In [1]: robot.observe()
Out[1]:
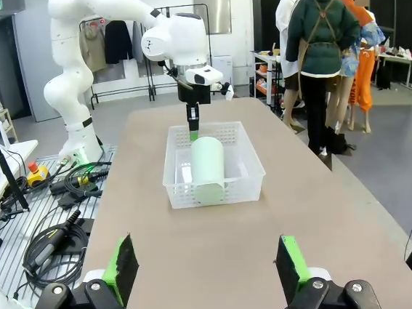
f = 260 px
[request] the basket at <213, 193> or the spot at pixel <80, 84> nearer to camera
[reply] the basket at <213, 193>
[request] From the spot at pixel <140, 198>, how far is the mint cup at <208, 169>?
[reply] 17.8cm
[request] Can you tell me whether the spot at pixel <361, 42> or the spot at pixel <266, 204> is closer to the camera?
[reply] the spot at pixel <266, 204>
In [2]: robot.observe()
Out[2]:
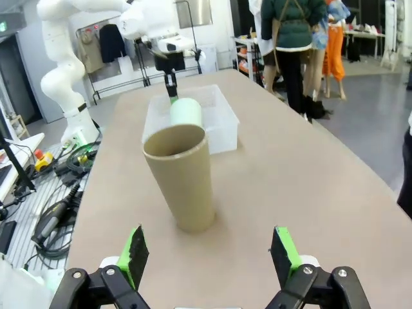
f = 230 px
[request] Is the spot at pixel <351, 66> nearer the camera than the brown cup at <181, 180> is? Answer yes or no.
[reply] no
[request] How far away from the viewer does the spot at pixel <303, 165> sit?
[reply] 45.4cm
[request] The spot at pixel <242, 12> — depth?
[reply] 350.6cm
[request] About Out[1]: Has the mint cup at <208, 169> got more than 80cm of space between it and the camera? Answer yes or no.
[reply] no
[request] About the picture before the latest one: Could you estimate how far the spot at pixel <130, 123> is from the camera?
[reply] 101.0cm
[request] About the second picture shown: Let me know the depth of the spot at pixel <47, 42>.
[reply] 68.1cm
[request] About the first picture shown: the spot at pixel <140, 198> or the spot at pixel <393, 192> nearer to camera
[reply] the spot at pixel <140, 198>
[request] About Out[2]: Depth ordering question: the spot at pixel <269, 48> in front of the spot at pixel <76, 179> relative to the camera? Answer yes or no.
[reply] no
